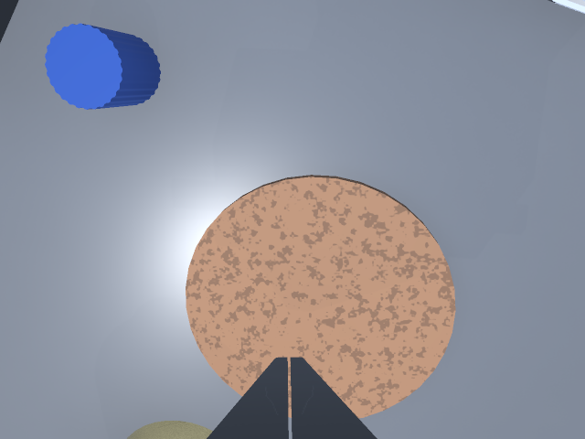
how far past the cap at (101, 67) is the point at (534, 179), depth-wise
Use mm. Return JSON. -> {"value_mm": 22}
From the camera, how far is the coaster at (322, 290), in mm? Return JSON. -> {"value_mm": 172}
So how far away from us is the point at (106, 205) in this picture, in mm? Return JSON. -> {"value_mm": 177}
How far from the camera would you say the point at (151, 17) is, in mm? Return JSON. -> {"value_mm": 155}
